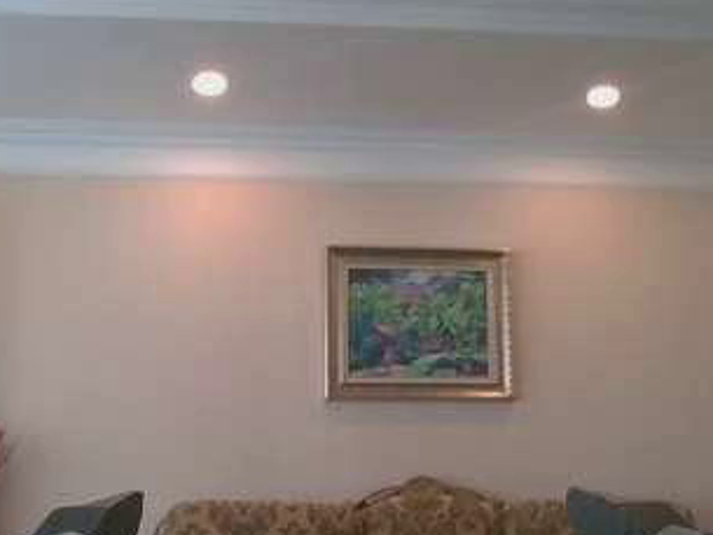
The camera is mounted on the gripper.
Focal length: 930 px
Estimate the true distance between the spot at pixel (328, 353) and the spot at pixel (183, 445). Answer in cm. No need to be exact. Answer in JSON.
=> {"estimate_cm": 70}
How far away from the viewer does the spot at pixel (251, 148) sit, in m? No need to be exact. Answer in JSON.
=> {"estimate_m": 3.97}
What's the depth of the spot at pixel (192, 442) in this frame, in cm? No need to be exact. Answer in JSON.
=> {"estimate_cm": 367}
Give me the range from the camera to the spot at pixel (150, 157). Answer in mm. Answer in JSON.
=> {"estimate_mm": 3903}
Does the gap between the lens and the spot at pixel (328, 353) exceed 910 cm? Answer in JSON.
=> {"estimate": false}
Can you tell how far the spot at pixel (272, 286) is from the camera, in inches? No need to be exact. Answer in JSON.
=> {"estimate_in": 152}
